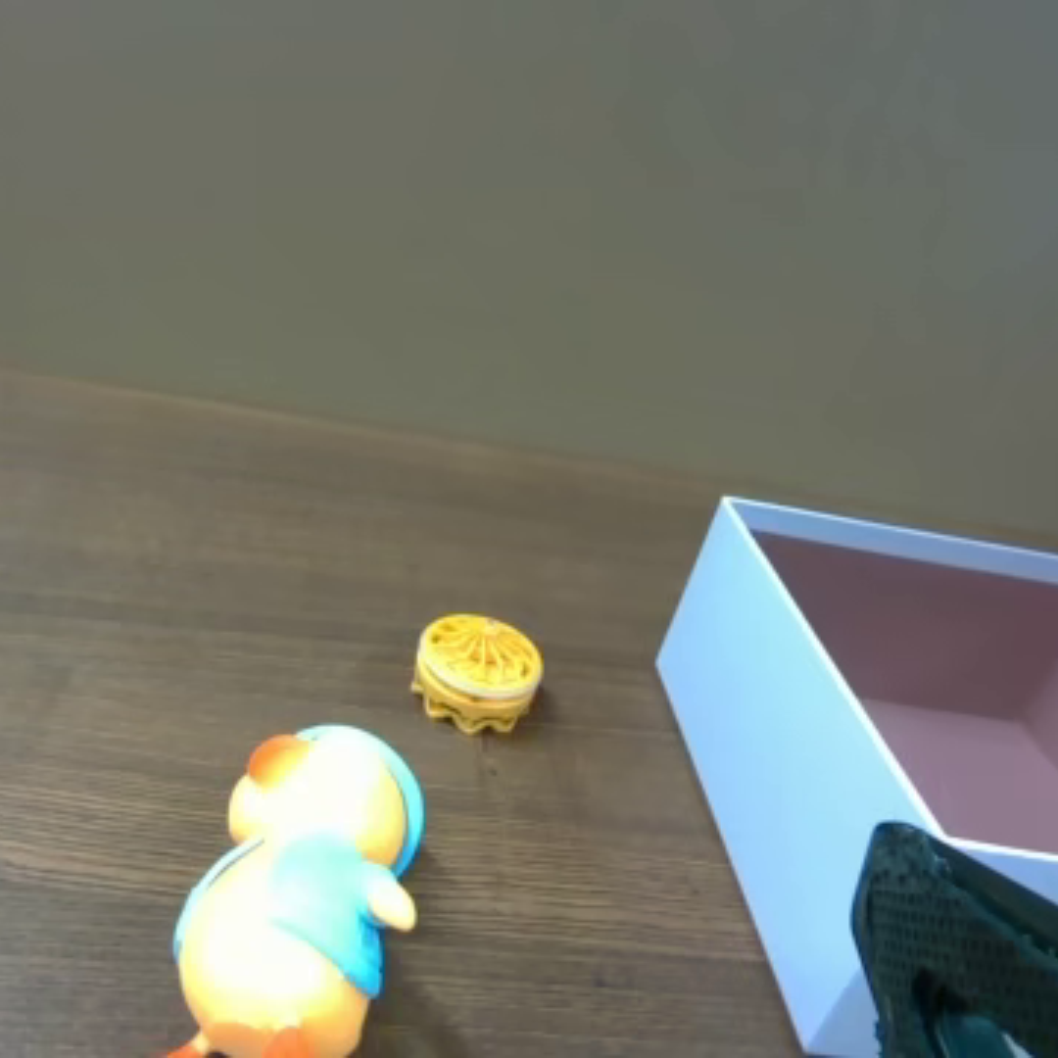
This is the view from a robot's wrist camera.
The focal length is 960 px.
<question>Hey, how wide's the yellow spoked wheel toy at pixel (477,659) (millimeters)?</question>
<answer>About 50 millimetres.</answer>
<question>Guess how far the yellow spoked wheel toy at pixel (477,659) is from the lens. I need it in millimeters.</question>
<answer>About 384 millimetres.</answer>
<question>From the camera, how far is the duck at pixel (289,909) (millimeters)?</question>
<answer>About 234 millimetres.</answer>
